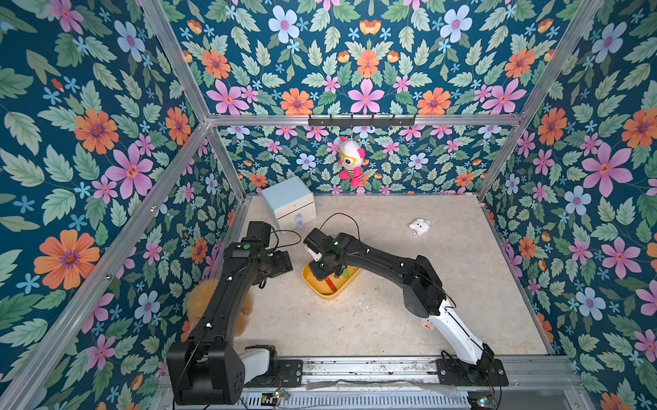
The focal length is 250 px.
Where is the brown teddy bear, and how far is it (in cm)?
(201, 294), 70.1 cm
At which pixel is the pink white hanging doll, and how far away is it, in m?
(352, 154), 0.981 m
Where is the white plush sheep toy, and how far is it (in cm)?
(420, 227), 106.3 cm
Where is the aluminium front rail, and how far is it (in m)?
(329, 383), 0.731 m
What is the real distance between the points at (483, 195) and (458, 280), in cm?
50.9
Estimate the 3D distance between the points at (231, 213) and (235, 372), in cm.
90.3
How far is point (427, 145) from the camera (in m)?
1.061
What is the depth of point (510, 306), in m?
0.890
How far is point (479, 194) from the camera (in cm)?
123.4
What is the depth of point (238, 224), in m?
1.154
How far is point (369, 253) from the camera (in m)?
0.639
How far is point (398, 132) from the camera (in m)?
1.013
